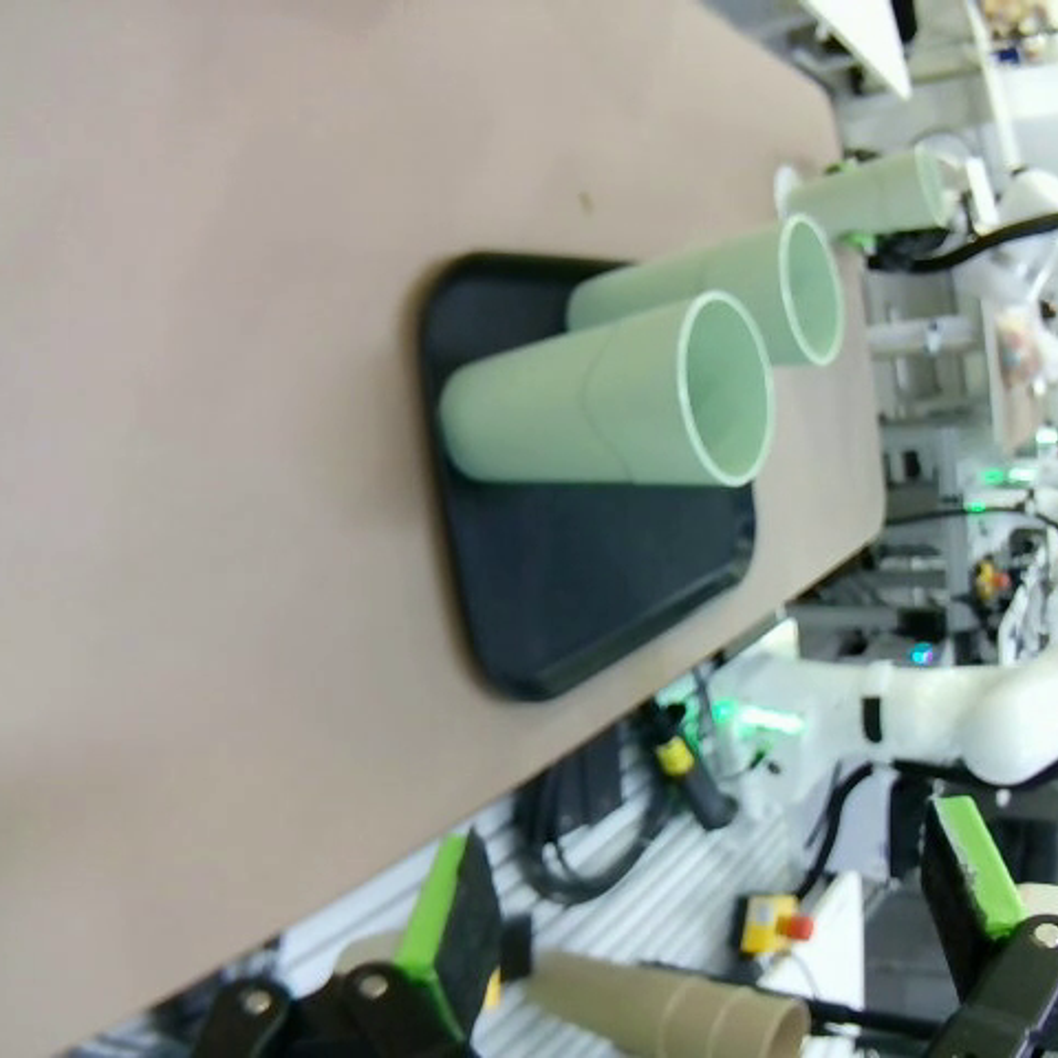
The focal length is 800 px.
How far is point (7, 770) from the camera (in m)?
0.224
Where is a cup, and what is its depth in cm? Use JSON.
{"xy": [653, 397], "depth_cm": 32.6}
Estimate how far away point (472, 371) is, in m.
0.409
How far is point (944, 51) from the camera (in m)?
2.937
